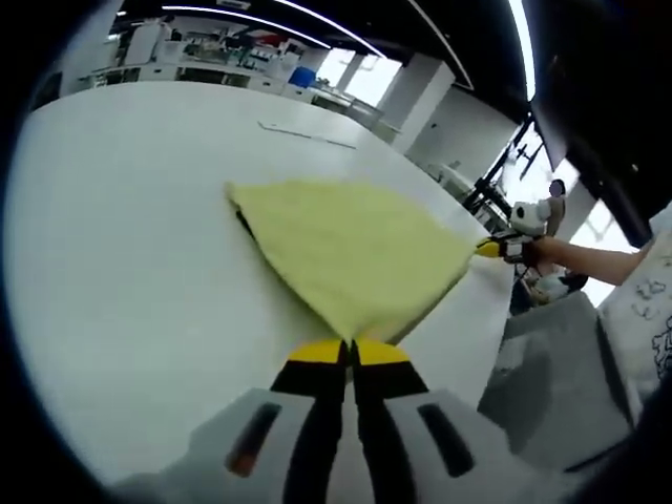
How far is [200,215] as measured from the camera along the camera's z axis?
0.549 feet

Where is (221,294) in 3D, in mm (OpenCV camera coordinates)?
(-86, 33, 132)

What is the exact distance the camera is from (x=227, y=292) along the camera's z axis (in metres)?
0.136

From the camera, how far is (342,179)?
375 millimetres

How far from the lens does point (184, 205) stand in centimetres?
16.5

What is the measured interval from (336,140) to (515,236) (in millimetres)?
508

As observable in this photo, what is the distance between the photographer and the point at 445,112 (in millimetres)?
4303

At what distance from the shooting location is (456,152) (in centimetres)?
438.1

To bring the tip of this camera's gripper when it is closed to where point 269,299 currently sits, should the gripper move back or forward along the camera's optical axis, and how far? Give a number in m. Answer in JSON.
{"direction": "forward", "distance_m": 0.025}

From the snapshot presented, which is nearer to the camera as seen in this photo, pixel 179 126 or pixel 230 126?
pixel 179 126

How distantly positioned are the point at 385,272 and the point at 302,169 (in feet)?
0.698

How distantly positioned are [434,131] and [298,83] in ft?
12.481

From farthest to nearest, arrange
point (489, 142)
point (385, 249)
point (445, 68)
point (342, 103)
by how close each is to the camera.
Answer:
point (489, 142), point (445, 68), point (342, 103), point (385, 249)

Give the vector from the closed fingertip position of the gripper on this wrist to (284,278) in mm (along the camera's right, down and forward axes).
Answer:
(-46, -25, 43)

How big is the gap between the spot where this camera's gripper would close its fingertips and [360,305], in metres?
0.046

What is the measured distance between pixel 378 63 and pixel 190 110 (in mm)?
6561

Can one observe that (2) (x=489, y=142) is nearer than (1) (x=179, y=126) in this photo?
No

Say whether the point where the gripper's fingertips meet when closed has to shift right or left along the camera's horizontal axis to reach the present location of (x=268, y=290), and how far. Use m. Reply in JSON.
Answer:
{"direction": "left", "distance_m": 0.055}

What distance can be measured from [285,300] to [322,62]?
7912mm

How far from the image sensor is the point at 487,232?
2.371 ft

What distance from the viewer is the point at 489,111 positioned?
11.844 feet

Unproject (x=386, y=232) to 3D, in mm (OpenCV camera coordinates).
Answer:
(53, -17, 286)

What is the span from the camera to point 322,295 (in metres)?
0.160

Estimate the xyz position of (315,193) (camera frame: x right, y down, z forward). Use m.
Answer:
(-0.039, -0.066, 0.274)

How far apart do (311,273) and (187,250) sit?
0.335 ft

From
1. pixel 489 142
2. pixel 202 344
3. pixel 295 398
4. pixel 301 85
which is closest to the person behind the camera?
pixel 295 398
